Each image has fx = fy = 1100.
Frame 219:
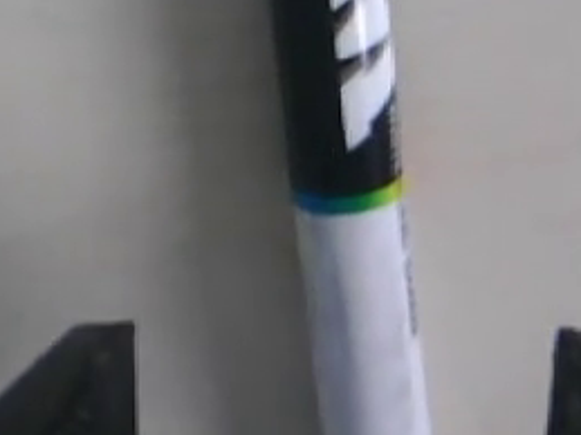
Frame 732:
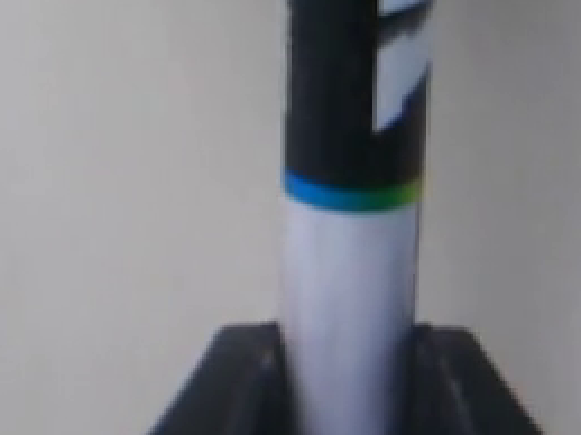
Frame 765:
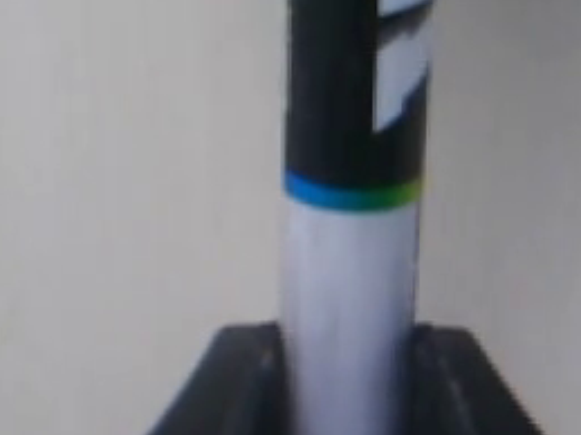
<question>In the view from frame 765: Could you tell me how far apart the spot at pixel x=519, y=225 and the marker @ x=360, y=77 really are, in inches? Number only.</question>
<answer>2.4</answer>
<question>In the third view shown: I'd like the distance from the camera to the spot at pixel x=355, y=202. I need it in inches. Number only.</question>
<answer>4.1</answer>
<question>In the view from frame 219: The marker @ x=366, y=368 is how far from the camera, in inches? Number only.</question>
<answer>5.8</answer>
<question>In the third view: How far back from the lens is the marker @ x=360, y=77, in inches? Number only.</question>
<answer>3.9</answer>
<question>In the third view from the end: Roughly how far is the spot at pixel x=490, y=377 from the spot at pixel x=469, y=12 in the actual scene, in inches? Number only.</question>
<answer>2.2</answer>
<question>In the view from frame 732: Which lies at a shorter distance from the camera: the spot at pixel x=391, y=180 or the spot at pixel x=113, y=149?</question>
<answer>spot at pixel x=391, y=180</answer>
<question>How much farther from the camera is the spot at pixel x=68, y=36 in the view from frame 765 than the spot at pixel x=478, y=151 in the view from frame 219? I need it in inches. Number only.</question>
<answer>1.1</answer>
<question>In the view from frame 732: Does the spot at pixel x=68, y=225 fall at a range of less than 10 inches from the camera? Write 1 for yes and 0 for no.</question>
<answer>1</answer>
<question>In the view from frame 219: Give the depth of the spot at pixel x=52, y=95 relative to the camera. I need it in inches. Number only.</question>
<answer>5.7</answer>
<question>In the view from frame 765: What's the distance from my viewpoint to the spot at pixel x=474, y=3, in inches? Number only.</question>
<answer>5.8</answer>
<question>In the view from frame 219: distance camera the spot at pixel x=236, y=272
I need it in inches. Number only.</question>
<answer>6.1</answer>
